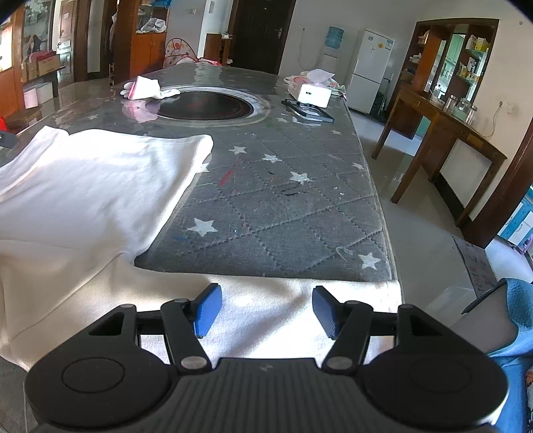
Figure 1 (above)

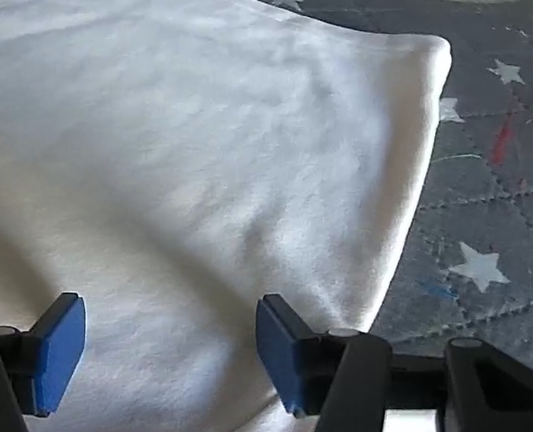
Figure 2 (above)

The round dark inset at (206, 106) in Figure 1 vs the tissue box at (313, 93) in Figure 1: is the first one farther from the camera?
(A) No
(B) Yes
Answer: A
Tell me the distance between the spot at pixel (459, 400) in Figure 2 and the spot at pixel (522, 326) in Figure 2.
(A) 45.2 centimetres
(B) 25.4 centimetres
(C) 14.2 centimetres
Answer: C
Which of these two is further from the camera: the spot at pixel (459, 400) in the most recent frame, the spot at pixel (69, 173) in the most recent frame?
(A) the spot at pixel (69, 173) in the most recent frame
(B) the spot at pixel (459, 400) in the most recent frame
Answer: A
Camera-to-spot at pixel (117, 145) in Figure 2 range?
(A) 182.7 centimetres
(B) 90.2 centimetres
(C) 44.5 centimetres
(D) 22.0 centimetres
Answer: D
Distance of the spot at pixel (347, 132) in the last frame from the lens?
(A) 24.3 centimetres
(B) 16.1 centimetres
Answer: A
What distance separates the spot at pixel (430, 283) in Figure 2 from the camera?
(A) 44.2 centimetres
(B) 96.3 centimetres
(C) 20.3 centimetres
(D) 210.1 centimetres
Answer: C
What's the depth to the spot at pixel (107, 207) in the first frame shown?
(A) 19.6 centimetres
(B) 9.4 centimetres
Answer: A
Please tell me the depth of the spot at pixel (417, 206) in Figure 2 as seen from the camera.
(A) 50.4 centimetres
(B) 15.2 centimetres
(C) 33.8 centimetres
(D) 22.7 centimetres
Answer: D
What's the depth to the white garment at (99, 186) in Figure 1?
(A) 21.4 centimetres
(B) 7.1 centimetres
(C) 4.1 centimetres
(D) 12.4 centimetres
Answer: A
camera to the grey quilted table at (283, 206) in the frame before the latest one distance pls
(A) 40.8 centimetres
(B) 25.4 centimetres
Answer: B
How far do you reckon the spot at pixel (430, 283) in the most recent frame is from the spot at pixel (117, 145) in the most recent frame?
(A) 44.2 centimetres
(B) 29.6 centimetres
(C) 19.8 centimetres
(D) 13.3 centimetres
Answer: D
